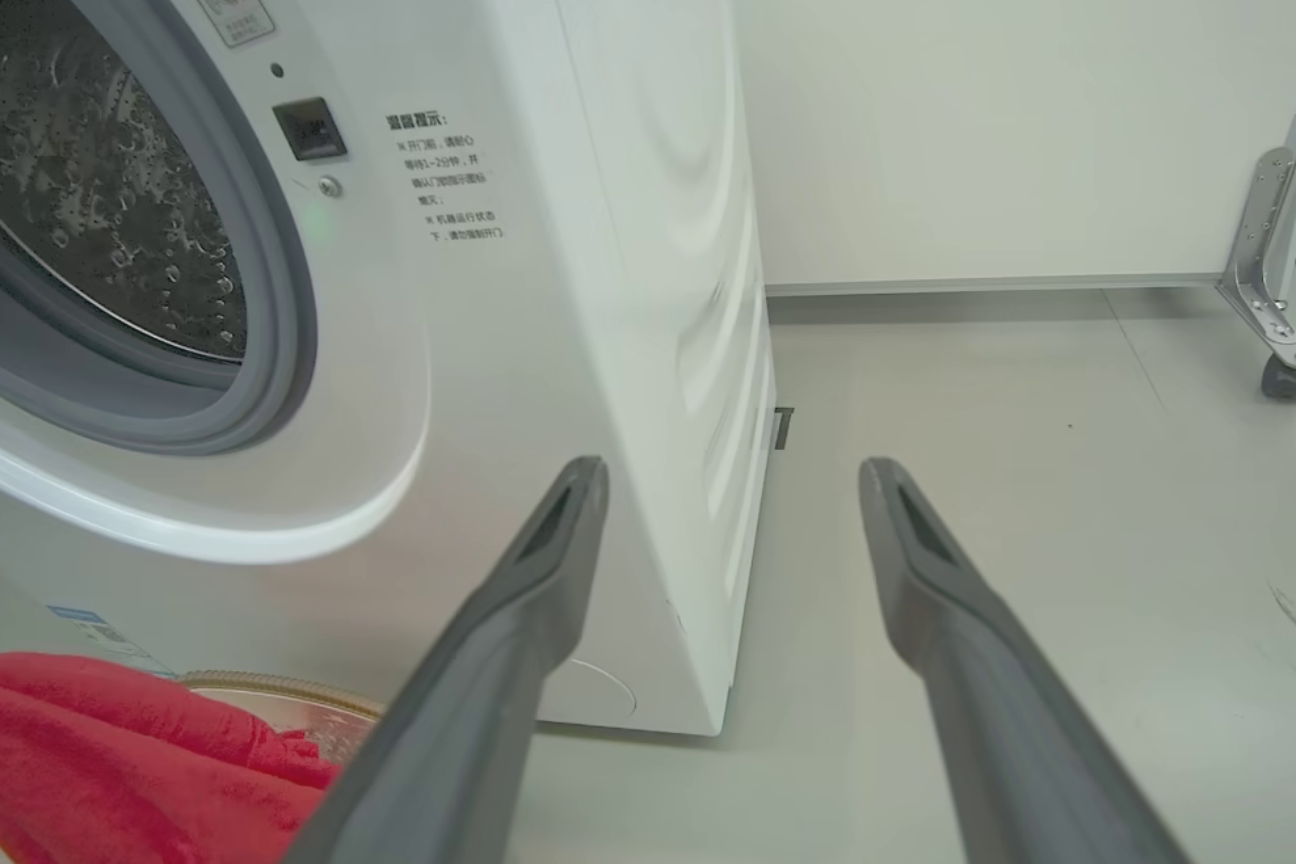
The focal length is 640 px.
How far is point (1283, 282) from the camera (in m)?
0.757
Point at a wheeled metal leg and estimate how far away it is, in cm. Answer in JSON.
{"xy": [1294, 363], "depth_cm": 65.5}
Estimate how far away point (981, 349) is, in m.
0.828
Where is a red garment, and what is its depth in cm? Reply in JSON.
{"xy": [134, 787], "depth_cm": 28.3}
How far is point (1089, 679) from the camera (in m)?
0.482
